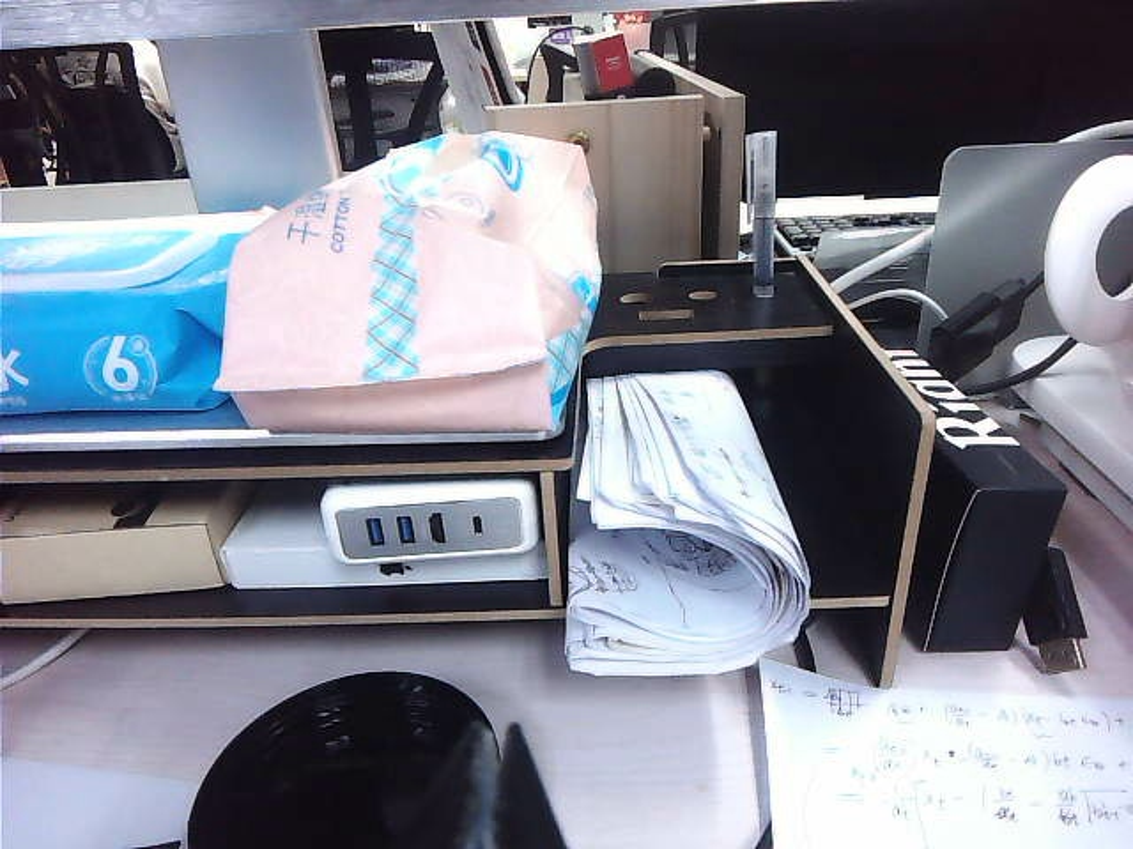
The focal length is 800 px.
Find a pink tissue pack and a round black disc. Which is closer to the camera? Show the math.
Pink tissue pack: pixel (416, 292), depth ≈ 26.4 cm
Round black disc: pixel (339, 763), depth ≈ 30.0 cm
Compare the depths: 26.4 < 30.0
Closer: pink tissue pack
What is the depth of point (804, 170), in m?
0.698
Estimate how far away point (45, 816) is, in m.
0.285
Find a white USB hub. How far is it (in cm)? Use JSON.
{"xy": [429, 524], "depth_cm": 29.8}
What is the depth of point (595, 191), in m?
0.453
